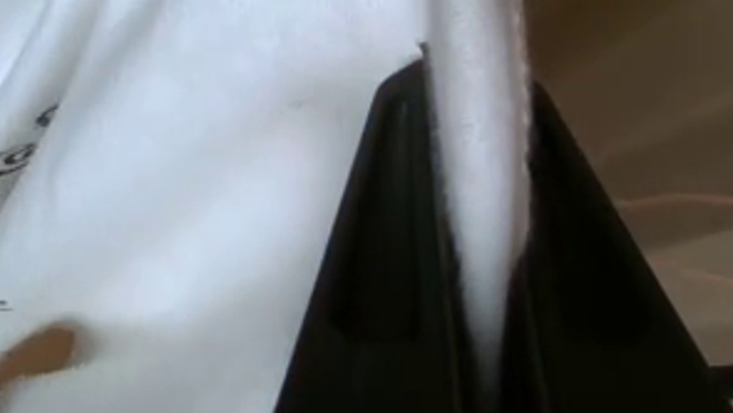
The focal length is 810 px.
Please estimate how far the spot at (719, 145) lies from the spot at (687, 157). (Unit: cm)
4.0
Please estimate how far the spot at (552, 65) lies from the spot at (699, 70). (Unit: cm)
17.4
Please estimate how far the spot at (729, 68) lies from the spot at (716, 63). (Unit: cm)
1.1
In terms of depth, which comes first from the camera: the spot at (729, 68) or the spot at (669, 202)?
spot at (729, 68)
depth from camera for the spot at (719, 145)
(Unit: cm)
69.4
